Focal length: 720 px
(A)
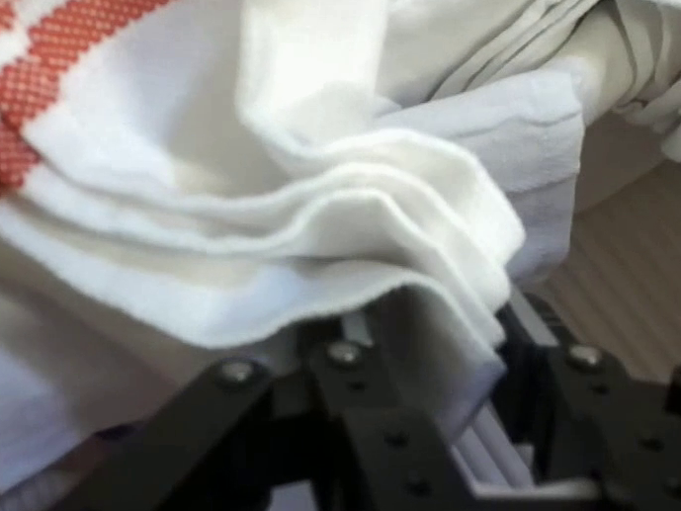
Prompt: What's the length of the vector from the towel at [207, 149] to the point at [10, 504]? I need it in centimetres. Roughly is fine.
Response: 15 cm

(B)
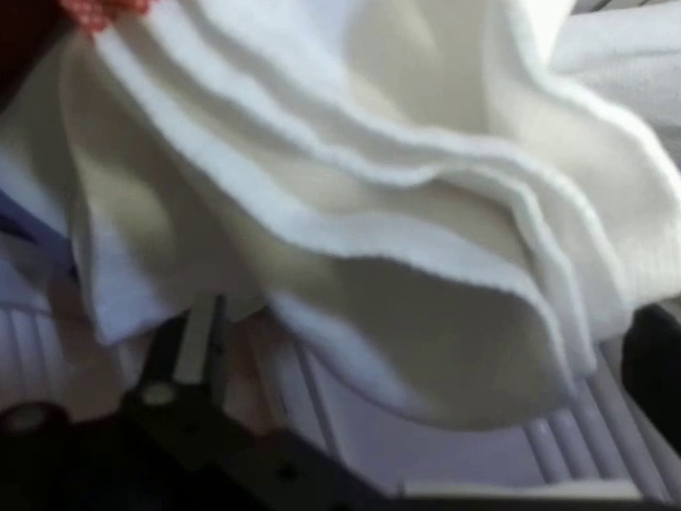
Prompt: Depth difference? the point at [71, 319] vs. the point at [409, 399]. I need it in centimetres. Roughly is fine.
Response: 6 cm

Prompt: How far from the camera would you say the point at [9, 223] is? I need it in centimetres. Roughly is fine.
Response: 20 cm

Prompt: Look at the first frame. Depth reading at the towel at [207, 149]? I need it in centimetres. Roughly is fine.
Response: 14 cm

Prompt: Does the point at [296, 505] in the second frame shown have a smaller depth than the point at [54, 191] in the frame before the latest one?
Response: yes

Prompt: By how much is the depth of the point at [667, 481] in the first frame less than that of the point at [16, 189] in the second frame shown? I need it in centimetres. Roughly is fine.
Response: 9 cm

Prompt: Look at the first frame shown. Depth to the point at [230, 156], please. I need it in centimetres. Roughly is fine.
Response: 14 cm

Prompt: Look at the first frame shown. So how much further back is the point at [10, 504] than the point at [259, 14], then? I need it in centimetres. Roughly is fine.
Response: 9 cm

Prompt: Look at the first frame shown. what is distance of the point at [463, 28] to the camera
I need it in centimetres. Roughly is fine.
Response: 22 cm

